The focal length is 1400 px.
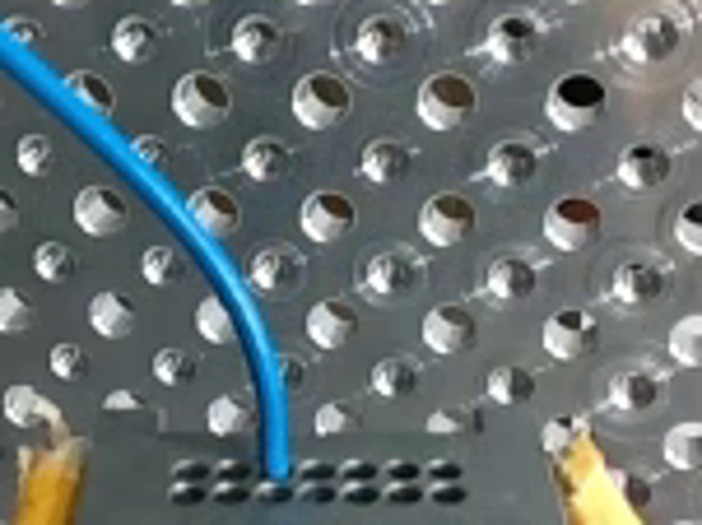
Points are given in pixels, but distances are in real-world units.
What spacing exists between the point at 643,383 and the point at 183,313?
8.0 cm

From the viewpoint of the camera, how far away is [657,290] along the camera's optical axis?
0.747 ft

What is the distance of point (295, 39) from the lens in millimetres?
221

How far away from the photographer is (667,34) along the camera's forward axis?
21.1cm

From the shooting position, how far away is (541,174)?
0.22 metres

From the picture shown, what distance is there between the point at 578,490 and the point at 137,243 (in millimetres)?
131

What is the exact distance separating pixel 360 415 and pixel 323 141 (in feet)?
0.17

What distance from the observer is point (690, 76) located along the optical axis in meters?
0.21

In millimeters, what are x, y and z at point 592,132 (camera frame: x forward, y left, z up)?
(219, -37, 20)

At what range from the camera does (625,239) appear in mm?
225

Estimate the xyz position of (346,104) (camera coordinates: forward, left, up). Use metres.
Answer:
(0.224, 0.001, 0.025)

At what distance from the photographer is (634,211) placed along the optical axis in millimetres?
223

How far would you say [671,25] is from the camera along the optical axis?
21.0 centimetres

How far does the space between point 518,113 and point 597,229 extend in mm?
23

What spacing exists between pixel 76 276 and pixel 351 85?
62 millimetres

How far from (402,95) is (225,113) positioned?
0.097 ft

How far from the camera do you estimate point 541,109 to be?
0.22m

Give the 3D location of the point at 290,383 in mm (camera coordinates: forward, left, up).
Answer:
(248, 11, -22)
